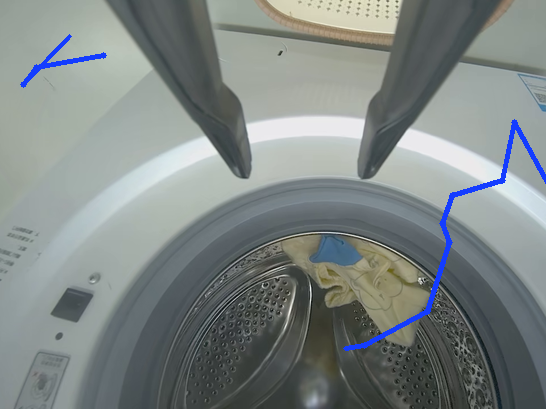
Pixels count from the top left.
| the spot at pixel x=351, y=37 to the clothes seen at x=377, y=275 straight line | 12.0 in |
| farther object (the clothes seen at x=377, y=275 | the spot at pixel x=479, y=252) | the clothes seen at x=377, y=275 |
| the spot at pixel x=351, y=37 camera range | 12.9 in |
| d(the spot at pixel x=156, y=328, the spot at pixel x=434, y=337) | 13.6 in |
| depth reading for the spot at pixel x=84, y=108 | 30.2 in |
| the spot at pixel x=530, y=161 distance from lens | 10.4 in |
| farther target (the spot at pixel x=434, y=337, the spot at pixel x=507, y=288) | the spot at pixel x=434, y=337 |
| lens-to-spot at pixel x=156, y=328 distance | 8.2 in |
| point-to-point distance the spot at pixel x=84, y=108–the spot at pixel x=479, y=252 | 35.8 in |
